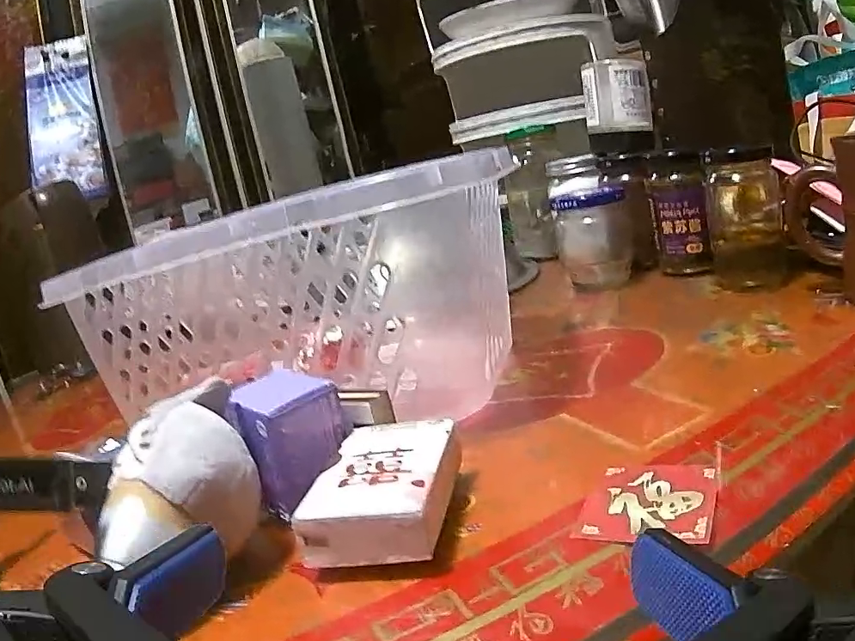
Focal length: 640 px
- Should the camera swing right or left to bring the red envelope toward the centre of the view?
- right
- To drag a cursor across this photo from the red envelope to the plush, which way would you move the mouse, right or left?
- left
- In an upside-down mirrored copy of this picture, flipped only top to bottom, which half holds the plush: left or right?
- left
